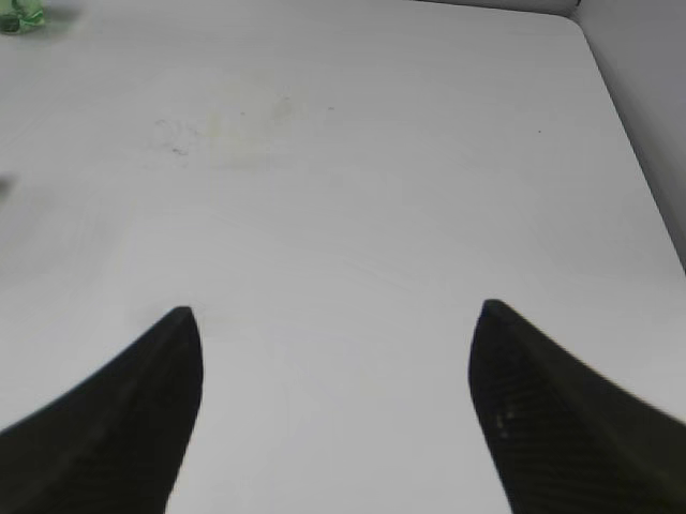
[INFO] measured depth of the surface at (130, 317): 34cm.
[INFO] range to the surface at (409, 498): 29cm.
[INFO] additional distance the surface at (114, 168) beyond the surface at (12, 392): 11cm.
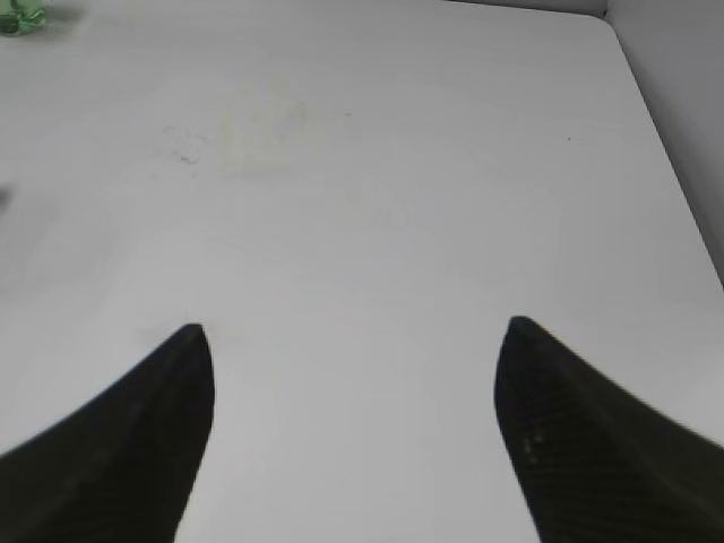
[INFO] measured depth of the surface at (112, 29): 54cm.
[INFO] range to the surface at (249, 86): 50cm.
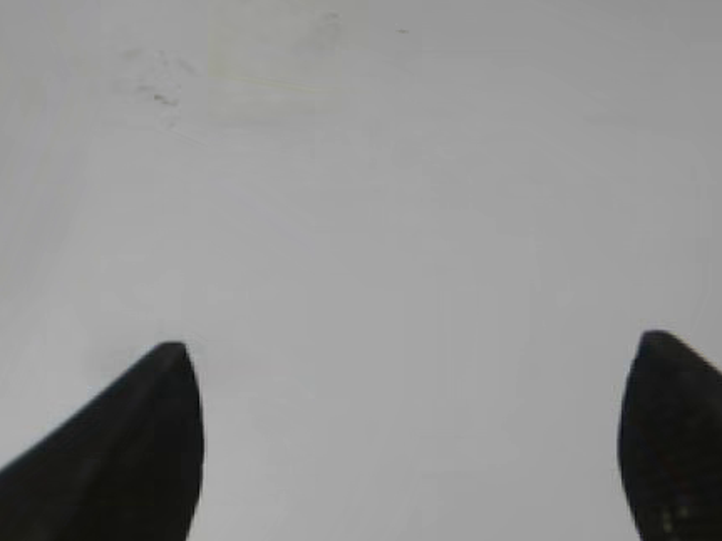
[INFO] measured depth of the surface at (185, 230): 39cm.
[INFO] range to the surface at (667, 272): 38cm.
